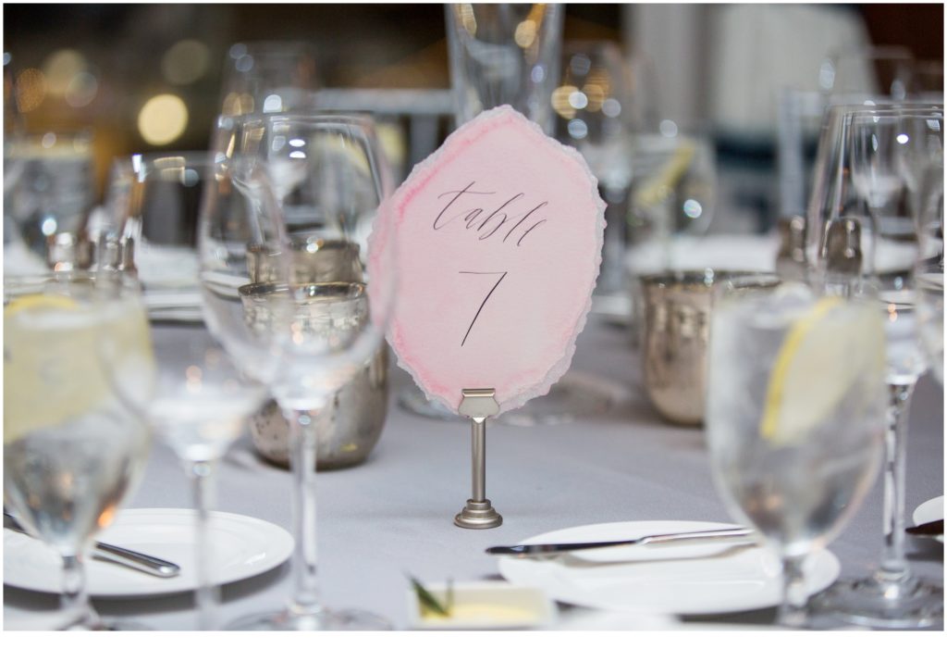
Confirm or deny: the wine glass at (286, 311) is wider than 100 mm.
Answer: no
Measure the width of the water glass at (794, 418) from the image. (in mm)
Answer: 70 mm
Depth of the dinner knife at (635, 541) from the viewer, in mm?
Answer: 842 mm
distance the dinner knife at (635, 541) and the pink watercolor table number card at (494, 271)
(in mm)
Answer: 152 mm
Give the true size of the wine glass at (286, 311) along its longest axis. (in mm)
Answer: 225 mm
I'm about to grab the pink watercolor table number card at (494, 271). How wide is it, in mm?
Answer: 111 mm
